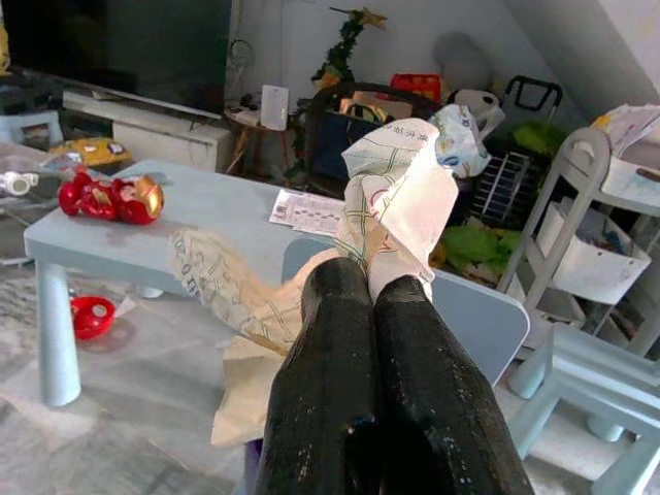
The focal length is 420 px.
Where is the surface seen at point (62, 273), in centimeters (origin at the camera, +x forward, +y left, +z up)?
(86.0, 55.8, -5.5)

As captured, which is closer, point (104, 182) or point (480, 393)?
point (480, 393)

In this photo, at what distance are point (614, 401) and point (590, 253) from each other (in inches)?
16.24

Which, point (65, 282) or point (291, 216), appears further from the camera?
point (291, 216)

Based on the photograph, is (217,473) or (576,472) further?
(576,472)

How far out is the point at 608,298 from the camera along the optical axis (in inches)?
49.00

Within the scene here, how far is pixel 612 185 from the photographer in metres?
1.170

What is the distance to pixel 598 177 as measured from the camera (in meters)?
1.185

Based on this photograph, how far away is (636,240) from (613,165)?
30.8 cm

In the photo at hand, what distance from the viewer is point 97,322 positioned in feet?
3.880

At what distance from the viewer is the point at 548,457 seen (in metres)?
1.173

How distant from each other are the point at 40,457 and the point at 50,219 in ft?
1.684

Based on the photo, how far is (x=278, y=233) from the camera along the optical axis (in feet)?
3.283

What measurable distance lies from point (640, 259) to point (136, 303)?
1.546 meters

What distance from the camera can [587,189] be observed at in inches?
47.49

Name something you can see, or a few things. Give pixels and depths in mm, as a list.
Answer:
- crumpled paper (397,196): 105 mm

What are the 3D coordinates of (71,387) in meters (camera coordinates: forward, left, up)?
(0.995, 0.623, -0.333)

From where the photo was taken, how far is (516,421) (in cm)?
113.3
